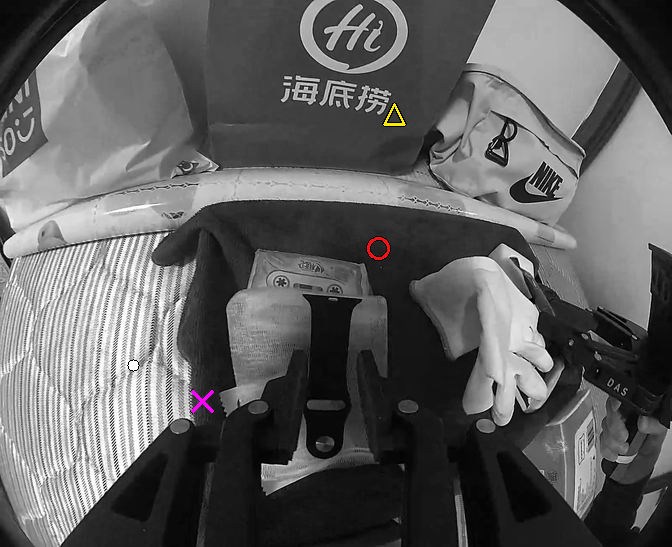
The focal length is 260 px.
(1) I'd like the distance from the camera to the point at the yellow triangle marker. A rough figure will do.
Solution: 0.20 meters.
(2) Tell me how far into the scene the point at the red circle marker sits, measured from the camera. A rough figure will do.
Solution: 0.20 meters.
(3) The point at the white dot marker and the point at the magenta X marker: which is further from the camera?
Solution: The point at the white dot marker.
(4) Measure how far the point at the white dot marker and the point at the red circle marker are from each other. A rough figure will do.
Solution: 0.20 meters.
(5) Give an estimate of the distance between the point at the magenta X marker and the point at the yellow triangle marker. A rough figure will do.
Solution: 0.27 meters.
